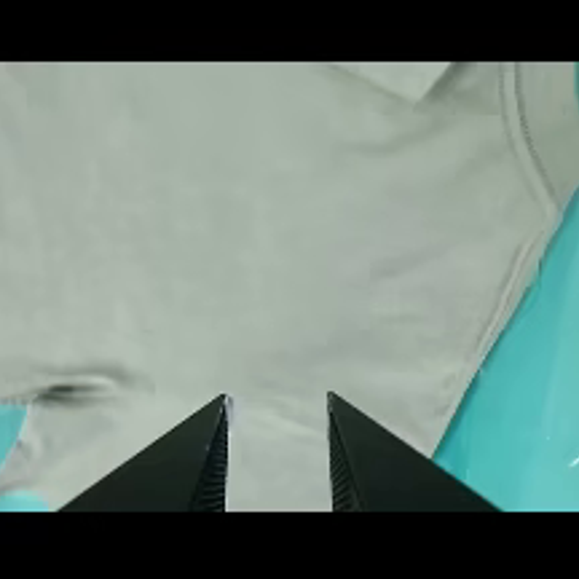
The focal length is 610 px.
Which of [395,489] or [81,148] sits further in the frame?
[81,148]

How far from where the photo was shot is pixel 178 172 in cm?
36.3

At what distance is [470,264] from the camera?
336 mm

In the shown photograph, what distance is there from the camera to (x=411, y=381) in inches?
14.10

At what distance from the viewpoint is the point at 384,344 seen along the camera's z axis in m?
0.357

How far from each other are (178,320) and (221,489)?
24.5 centimetres

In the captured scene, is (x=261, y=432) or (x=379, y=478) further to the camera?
(x=261, y=432)

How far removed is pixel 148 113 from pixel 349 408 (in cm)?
25.9

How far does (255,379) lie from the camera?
38.0cm

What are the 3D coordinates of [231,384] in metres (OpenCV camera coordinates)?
(-0.036, 0.060, 0.385)

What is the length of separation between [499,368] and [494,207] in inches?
3.43

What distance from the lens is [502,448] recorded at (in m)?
0.353

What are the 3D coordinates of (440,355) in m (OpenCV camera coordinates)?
(0.085, 0.037, 0.350)

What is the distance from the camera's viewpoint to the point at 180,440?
0.131 metres

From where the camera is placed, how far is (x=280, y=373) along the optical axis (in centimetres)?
37.5

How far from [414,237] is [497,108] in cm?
7.4

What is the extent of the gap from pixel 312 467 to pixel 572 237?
198 mm

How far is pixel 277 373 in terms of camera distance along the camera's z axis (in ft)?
1.233

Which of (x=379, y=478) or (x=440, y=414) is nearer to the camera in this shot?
(x=379, y=478)

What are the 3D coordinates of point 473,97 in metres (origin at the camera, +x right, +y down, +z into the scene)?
(0.090, -0.094, 0.317)

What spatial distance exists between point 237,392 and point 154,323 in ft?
0.228
